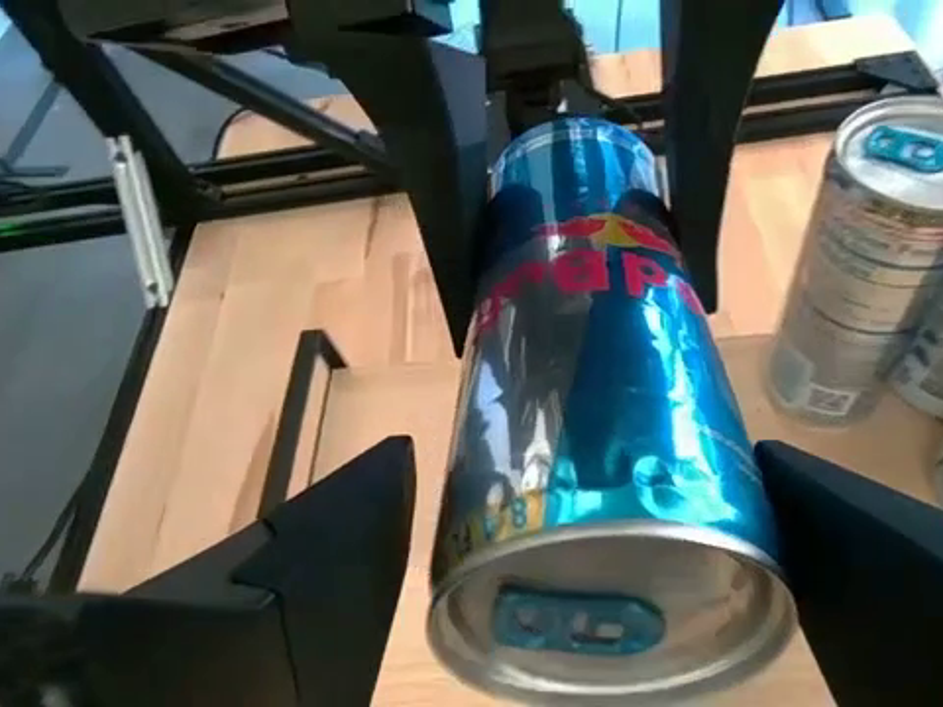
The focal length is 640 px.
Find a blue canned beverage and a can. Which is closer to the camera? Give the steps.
Blue canned beverage: pixel (611, 601), depth ≈ 8.6 cm
Can: pixel (926, 160), depth ≈ 18.9 cm
Comparison: 8.6 < 18.9
Answer: blue canned beverage
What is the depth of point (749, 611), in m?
0.088
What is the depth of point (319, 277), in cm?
58.4
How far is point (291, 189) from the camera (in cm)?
63.8
